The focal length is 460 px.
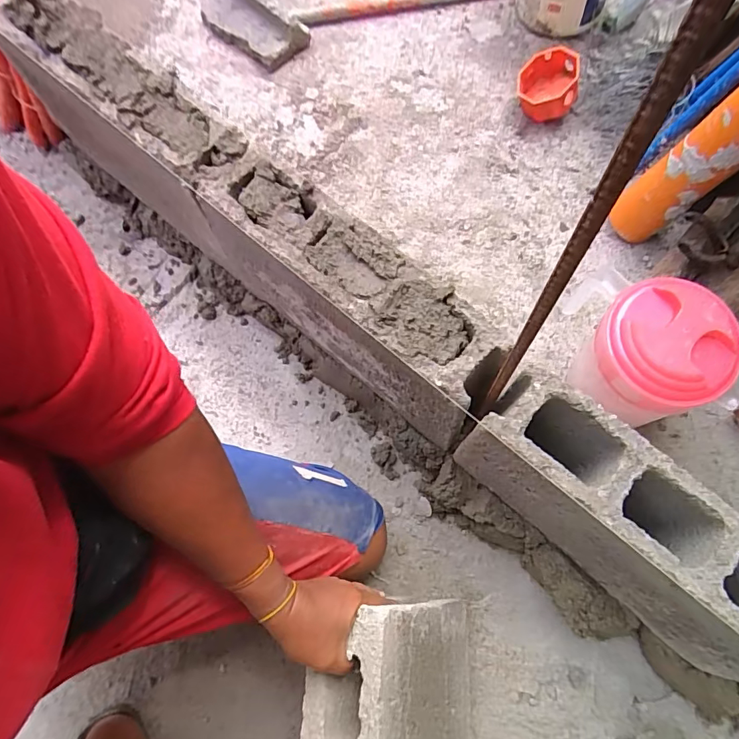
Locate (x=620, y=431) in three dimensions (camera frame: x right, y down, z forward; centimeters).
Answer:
(24.6, 6.3, 42.6)

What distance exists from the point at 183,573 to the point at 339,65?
968 millimetres

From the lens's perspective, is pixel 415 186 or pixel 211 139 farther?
pixel 415 186

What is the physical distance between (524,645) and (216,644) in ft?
1.400

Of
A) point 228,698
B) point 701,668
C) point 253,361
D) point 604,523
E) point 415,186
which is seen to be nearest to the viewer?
point 604,523

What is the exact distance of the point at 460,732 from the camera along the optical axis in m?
0.477

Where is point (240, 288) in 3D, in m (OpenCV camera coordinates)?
(-0.196, -0.117, 0.768)

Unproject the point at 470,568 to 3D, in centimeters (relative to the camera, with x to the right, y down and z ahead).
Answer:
(14.7, 28.7, 61.7)

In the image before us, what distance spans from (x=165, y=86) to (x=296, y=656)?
26.18 inches

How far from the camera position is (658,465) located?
41.3 cm

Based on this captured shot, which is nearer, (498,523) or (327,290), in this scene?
(327,290)

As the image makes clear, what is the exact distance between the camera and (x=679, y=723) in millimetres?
520

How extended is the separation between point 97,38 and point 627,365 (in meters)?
0.756

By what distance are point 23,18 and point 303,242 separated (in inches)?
18.35

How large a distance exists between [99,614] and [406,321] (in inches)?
14.22

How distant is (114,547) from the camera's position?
1.122 feet

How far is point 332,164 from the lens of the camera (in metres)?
0.911

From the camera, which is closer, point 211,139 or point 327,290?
point 327,290

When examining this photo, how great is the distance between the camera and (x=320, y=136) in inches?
36.99

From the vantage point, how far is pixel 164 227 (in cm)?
81.8

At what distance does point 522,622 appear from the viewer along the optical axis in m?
0.585

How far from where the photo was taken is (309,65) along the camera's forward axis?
39.84 inches

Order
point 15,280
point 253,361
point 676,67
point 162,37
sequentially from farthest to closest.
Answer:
point 162,37 > point 253,361 > point 15,280 > point 676,67
